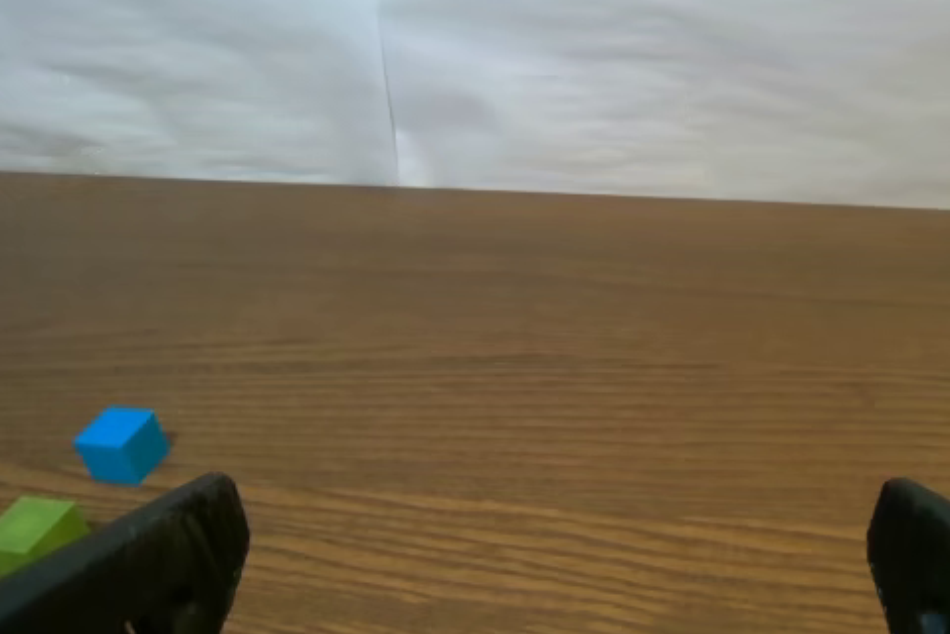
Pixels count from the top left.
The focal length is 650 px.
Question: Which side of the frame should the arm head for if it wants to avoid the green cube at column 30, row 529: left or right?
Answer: right

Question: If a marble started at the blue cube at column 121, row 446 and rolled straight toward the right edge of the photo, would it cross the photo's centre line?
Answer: yes

